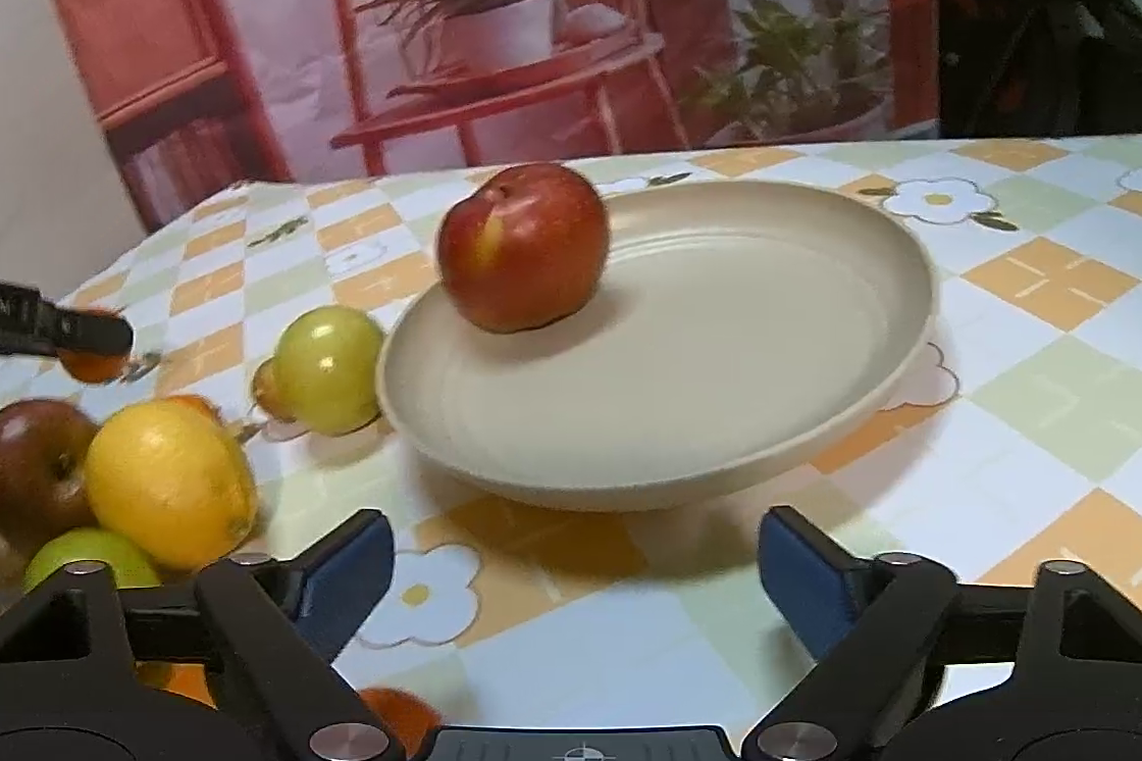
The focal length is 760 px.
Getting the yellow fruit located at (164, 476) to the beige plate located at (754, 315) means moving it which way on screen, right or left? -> right
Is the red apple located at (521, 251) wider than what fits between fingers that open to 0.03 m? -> yes
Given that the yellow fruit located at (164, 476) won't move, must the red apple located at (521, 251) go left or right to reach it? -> left
